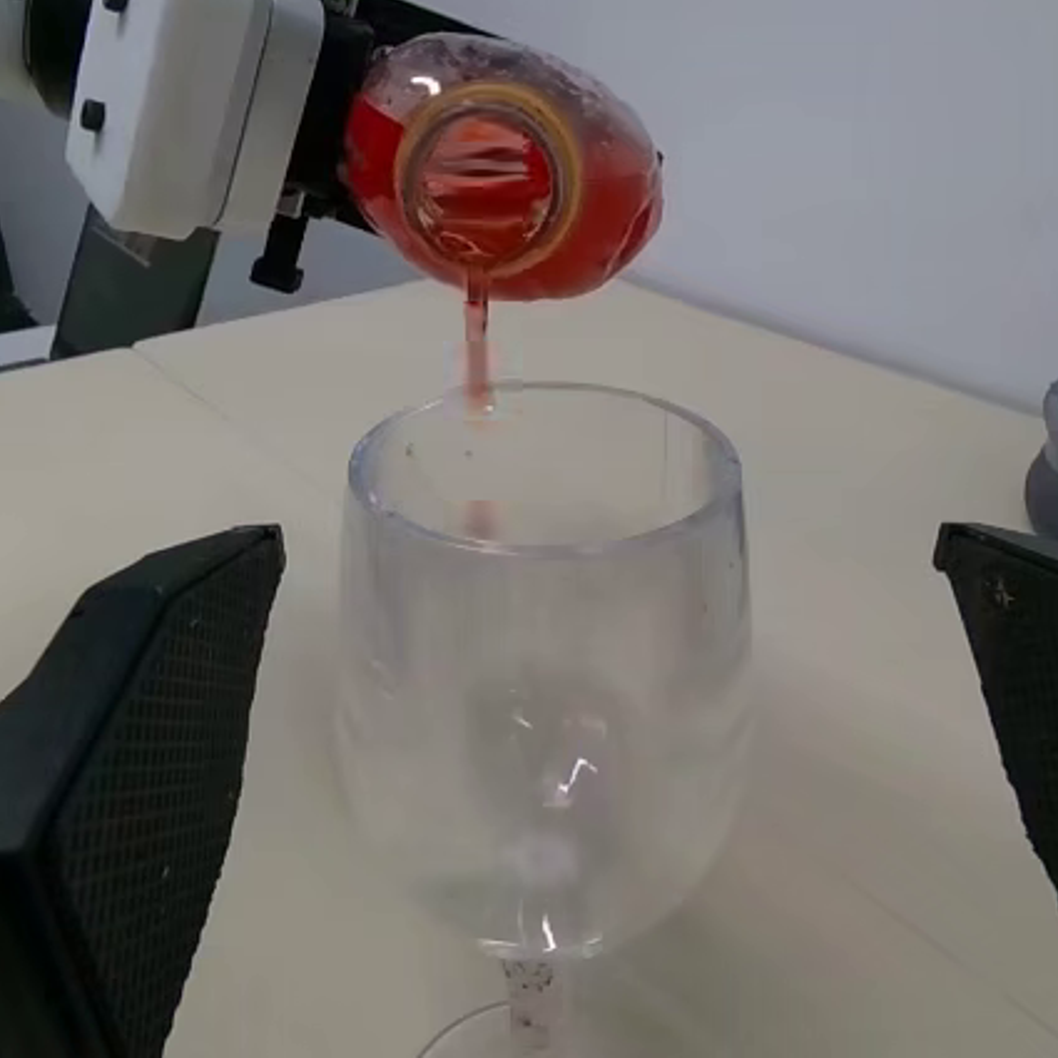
Does a 10 centimeters opening suffice to grasp the bottle at pixel (553,155) across its width? Return a boolean.

True

